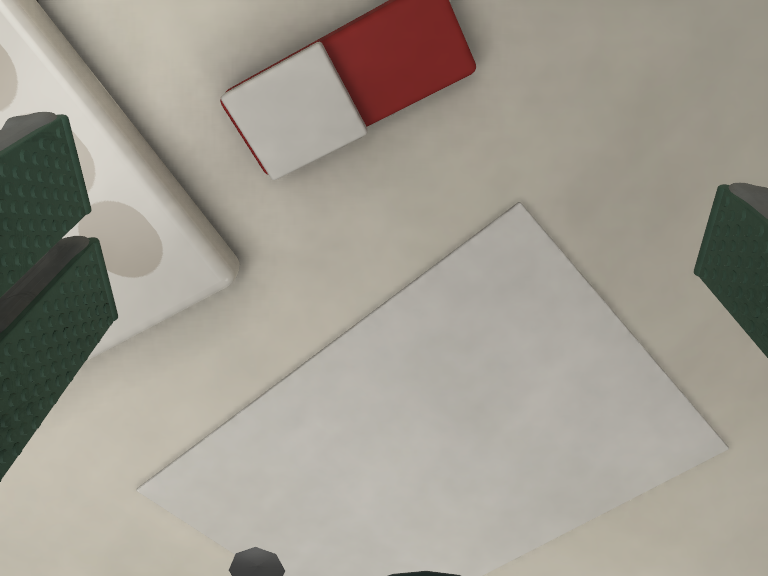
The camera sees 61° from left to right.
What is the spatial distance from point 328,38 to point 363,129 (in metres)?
0.048

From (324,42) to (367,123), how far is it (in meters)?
0.046

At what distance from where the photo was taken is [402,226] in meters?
0.402

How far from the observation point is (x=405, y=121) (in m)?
0.368

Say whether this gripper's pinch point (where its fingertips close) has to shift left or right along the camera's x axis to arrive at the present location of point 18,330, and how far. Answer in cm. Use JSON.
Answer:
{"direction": "left", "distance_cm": 8.4}

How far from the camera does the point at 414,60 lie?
0.331 metres

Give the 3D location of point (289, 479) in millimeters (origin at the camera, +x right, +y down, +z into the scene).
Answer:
(-75, 152, 514)

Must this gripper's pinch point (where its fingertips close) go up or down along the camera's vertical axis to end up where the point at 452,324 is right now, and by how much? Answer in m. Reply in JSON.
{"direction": "down", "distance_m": 0.041}

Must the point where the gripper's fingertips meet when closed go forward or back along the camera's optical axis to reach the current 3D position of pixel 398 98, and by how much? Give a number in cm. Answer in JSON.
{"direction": "forward", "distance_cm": 16.6}

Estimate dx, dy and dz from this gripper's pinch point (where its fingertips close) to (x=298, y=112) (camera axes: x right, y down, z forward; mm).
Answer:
(-49, -75, 163)

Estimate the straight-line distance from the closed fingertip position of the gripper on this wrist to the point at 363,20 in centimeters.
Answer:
18.9

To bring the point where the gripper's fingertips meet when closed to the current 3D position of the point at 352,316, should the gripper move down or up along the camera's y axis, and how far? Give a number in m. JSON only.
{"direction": "down", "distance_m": 0.036}

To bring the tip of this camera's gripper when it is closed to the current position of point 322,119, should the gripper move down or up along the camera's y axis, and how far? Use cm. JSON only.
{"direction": "up", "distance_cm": 7.2}

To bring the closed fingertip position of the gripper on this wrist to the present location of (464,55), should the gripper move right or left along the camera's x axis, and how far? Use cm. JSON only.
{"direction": "right", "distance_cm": 3.7}

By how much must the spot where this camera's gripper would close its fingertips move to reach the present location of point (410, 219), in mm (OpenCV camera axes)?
(12, -26, 224)

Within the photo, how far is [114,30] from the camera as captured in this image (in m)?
0.345

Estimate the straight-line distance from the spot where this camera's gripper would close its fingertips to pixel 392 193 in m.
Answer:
0.219

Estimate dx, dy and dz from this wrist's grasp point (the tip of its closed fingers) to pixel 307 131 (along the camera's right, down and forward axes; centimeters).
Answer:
(-4.4, -6.6, 16.8)

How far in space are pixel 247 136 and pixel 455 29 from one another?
0.121 meters

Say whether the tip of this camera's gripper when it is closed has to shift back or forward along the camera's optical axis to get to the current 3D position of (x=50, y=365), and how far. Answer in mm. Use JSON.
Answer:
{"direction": "back", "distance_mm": 20}
